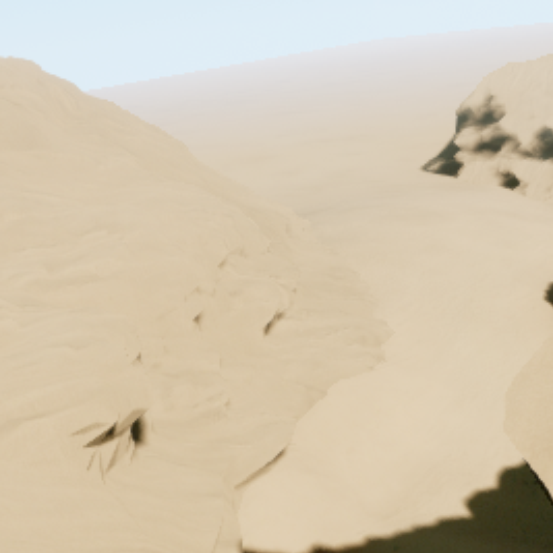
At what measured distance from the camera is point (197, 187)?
39.1 meters

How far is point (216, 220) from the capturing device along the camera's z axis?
3498 cm

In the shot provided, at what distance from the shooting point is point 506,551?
26705 mm

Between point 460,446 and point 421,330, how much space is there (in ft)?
34.8

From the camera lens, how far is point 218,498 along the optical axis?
76.0ft

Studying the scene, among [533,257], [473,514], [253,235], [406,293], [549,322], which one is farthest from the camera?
[533,257]

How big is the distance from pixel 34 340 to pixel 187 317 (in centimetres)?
900

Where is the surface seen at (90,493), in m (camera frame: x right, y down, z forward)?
(-4.62, 5.72, 18.59)

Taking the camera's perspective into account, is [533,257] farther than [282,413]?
Yes

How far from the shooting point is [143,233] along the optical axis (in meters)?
30.5

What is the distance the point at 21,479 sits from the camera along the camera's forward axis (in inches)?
698

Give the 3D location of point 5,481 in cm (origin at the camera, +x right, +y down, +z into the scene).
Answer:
(-615, 491, 1734)

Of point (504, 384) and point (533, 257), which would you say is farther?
point (533, 257)

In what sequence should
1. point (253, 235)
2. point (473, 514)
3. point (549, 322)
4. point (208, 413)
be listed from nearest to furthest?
1. point (208, 413)
2. point (473, 514)
3. point (253, 235)
4. point (549, 322)

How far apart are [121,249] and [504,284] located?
102ft

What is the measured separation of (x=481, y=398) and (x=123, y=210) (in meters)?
21.9

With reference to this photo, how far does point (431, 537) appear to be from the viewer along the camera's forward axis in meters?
28.0

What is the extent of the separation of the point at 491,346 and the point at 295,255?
609 inches

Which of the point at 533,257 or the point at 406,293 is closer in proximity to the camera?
the point at 406,293

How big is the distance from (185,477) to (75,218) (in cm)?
1224

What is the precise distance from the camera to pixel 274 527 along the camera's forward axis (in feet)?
87.9

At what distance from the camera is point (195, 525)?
21244mm

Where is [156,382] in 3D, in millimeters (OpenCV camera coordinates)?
(-4350, 4175, 27293)
